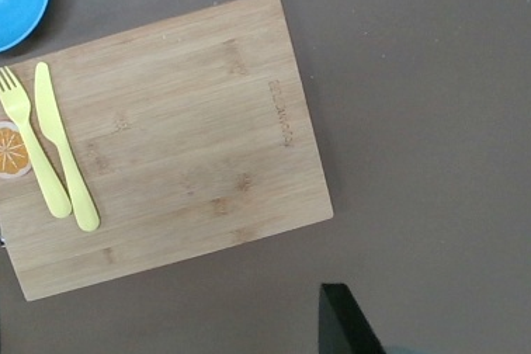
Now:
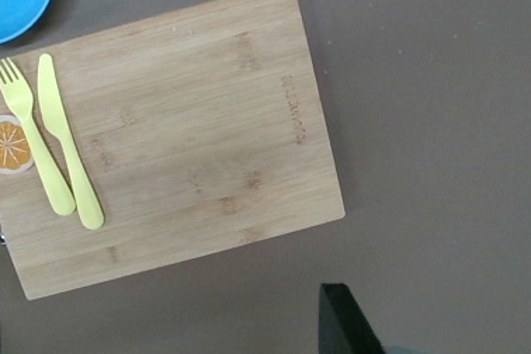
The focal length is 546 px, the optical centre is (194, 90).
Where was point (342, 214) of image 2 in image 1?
[330, 214]
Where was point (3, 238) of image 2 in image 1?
[3, 240]
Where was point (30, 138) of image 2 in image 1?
[27, 143]
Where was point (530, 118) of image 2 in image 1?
[512, 119]
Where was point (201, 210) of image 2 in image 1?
[193, 211]
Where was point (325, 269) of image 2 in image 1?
[315, 269]
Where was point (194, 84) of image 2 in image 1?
[184, 90]
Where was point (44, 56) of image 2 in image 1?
[40, 65]
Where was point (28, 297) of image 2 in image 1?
[27, 298]
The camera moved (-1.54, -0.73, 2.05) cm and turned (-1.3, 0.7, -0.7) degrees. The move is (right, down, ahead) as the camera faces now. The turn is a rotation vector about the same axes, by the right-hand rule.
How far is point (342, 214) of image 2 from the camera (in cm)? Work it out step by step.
In image 1: (330, 214)
Lens distortion: small
Without the rotation = (330, 214) rotated by (1.3, -0.7, 0.7) degrees = (321, 202)
Shift in x = 321 - 342 = -21 px
Pixels from centre = 321 - 194 = 127 px
Depth = (focal length · move right - pixels from centre · move ahead) / shift = (546 · (-1.54) - 127 · 2.05) / (-21) = (-840.84 - 260.35) / (-21) = -1101.19 / (-21) = 52.4 cm
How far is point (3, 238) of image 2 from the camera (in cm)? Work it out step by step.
In image 1: (3, 240)
Lens distortion: small
Without the rotation = (3, 240) rotated by (1.3, -0.7, 0.7) degrees = (-5, 225)
Shift in y = 225 - 238 = -13 px
Pixels from centre = 225 - 90 = 135 px
Depth = (focal length · move down - pixels from centre · move ahead) / shift = (546 · (-0.73) - 135 · 2.05) / (-13) = (-398.58 - 276.75) / (-13) = -675.33 / (-13) = 51.9 cm
